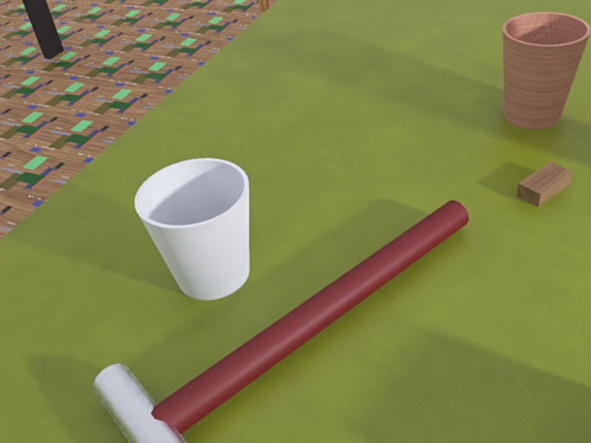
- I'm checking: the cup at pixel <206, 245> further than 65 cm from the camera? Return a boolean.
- false
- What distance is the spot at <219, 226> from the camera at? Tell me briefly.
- 43.8 cm from the camera.
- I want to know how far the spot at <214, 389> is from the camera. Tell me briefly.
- 40.0 cm or so.
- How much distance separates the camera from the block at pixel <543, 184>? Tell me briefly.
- Depth: 53.9 cm.
